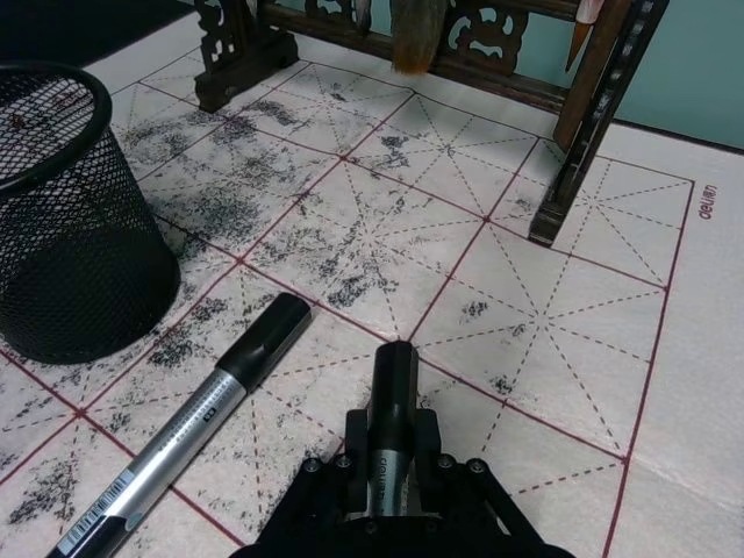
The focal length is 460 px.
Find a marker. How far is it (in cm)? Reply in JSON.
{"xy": [120, 508], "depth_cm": 15.8}
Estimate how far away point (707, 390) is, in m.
0.197
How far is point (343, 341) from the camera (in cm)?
21.6
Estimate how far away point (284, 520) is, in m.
0.117
